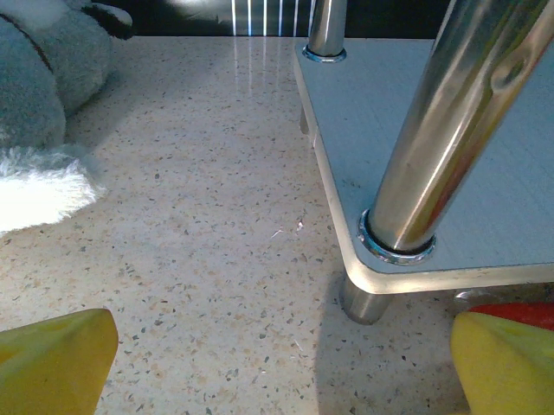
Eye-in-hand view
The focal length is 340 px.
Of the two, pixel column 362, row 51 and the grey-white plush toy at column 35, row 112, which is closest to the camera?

the grey-white plush toy at column 35, row 112

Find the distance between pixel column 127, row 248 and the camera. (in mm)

199 mm

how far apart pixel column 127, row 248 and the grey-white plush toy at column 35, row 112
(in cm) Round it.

9 cm

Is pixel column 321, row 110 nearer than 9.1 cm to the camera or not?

no

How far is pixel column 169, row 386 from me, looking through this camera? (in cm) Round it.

15 cm

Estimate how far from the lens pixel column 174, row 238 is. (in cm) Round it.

21 cm

